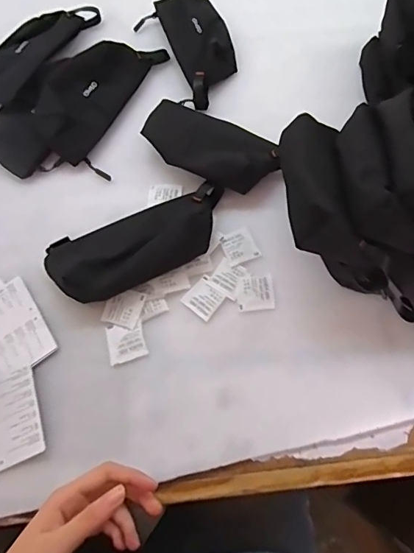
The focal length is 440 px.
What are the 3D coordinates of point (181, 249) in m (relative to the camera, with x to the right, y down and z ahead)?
(-0.026, -0.033, 0.511)

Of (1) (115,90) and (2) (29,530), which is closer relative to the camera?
(2) (29,530)

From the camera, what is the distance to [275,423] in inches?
18.68

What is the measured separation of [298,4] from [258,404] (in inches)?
23.95

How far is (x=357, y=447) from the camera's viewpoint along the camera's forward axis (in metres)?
0.46

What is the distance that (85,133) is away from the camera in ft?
1.96

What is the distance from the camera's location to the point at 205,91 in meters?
0.60

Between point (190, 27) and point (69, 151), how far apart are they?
0.25 metres

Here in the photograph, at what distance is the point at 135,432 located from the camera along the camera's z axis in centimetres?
48.5

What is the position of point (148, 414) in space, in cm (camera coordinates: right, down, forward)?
(-5.6, 13.4, 48.9)

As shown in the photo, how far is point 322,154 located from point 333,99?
0.632 feet

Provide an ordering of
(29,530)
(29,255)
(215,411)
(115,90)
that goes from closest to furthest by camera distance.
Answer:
(29,530) < (215,411) < (29,255) < (115,90)

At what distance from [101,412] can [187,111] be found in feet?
1.26

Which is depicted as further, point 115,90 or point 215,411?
point 115,90

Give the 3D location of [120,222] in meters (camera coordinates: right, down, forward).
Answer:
(-0.102, -0.068, 0.546)

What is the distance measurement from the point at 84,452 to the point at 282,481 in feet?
0.64

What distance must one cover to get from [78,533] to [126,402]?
11.8cm

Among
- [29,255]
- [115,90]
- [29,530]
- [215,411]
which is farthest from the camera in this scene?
[115,90]

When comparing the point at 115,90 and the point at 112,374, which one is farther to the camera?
the point at 115,90

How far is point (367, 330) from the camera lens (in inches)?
19.24

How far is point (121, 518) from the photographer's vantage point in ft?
1.49

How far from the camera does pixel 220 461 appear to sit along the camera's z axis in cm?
47.1

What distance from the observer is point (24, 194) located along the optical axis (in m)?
0.59
